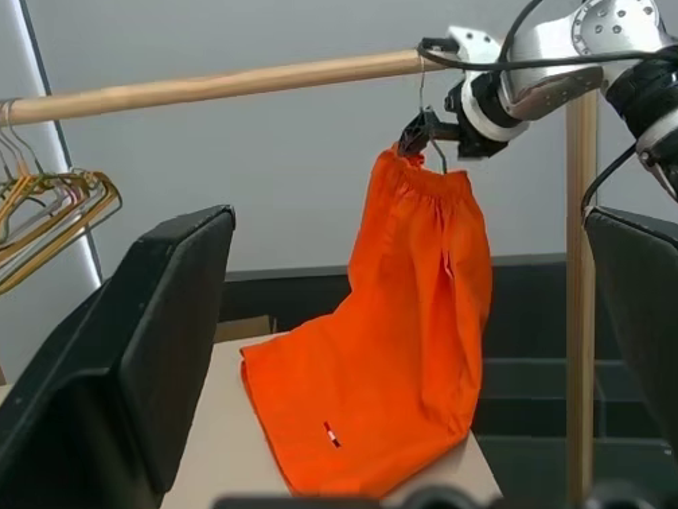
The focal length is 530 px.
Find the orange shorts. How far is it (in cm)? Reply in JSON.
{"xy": [363, 396], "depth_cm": 52.0}
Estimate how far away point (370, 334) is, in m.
0.591
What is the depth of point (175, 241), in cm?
8.0
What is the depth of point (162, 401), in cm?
7.0
